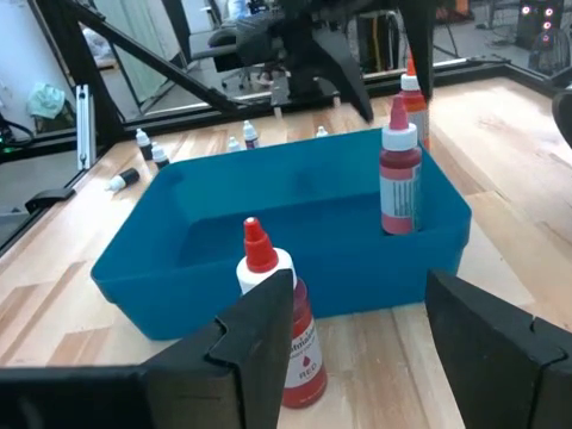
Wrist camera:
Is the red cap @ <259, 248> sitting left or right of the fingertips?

left

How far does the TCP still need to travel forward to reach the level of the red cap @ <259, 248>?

about 57 mm

